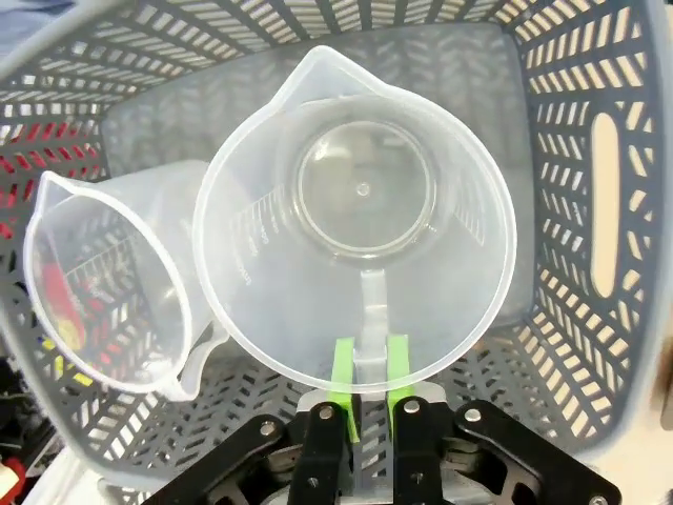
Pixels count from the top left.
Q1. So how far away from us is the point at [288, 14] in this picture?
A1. 14.7 cm.

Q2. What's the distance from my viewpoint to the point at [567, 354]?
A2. 18.9 cm.

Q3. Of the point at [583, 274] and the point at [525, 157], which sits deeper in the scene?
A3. The point at [525, 157].

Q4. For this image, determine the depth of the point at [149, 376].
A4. 15.8 cm.

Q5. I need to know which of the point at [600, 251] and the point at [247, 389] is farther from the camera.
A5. The point at [247, 389].

